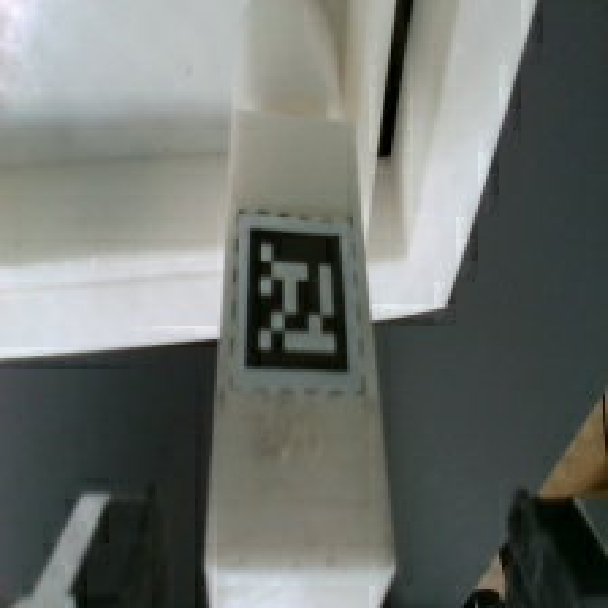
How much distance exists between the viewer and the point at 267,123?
0.104 meters

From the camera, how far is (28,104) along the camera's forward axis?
13.3cm

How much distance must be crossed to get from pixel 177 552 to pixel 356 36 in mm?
264

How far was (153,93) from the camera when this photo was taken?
135 mm

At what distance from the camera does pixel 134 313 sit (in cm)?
14.1

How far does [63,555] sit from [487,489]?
30.9 cm

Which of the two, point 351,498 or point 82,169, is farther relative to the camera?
point 82,169

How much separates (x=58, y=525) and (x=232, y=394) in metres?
0.253

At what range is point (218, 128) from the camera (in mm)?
143

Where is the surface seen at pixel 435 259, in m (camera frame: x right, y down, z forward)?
(0.043, -0.008, 0.147)

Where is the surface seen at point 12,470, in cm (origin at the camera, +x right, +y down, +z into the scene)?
(-16.2, 5.3, 23.5)

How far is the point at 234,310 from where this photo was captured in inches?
3.28

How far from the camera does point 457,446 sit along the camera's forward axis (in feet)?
0.921

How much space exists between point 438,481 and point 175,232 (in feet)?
0.754

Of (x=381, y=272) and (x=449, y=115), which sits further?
(x=381, y=272)

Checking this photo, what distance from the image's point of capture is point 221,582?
0.067 m

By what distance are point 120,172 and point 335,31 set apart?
7.5 cm

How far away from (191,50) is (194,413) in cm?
12.8

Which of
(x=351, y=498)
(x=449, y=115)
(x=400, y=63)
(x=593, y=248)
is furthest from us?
(x=593, y=248)

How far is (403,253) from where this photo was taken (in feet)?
0.474

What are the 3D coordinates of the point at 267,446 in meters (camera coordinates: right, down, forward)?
(-0.007, 0.014, 0.074)

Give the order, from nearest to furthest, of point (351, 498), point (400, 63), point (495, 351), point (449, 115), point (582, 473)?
point (351, 498), point (449, 115), point (400, 63), point (495, 351), point (582, 473)

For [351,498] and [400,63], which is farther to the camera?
[400,63]
